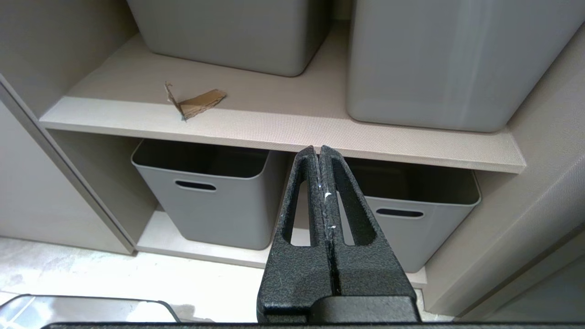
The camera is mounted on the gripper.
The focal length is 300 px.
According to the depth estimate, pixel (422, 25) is 0.331 m from the camera.
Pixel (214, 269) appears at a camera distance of 0.758 m.
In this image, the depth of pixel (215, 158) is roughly 0.866 m.
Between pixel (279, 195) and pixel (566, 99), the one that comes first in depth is pixel (566, 99).
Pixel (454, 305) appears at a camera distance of 0.628 m.
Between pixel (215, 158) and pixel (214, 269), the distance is 0.305 m.
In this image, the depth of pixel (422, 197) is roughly 0.720 m.
